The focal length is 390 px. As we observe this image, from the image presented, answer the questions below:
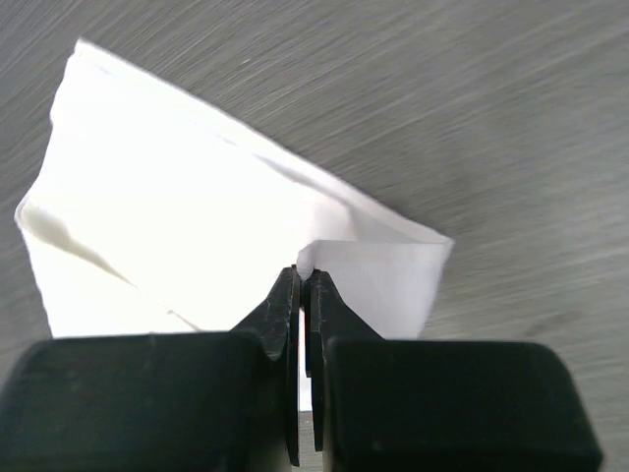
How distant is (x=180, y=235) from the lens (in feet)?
1.022

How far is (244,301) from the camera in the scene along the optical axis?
294 millimetres

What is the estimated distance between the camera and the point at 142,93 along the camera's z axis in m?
0.306

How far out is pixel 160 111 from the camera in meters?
0.302

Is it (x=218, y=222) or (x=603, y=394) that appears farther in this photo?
(x=218, y=222)

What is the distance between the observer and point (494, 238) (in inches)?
8.67

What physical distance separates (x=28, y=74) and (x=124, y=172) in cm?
15.1

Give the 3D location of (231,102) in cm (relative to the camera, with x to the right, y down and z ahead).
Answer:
(-6.1, -9.6, 27.7)

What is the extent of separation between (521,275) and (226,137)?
0.215 m

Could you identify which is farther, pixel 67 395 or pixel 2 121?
pixel 2 121

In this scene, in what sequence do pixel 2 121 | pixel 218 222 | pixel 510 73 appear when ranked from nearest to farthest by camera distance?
pixel 510 73, pixel 218 222, pixel 2 121

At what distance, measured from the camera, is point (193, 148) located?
29.4cm

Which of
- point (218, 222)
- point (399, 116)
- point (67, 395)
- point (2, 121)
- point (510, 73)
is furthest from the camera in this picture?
point (2, 121)

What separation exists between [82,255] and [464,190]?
0.344 metres

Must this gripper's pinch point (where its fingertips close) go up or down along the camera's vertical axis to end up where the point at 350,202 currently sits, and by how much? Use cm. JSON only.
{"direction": "up", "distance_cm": 4.0}

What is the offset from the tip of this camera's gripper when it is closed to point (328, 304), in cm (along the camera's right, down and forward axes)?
(0.6, 0.1, -4.5)

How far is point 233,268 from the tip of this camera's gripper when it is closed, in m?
0.157

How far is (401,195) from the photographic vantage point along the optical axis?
23.8cm

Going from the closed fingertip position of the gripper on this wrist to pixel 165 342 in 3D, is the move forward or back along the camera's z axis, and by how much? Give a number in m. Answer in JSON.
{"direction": "back", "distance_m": 0.115}

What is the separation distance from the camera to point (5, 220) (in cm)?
40.6

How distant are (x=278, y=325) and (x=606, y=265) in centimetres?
19.6

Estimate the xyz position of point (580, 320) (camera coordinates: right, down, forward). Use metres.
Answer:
(0.145, 0.046, 0.209)

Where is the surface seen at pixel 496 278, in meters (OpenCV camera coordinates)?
(0.105, 0.025, 0.223)

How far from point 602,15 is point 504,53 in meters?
0.044

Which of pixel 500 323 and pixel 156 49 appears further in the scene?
pixel 156 49

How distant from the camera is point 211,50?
27.8 cm

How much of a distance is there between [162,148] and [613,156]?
0.976ft
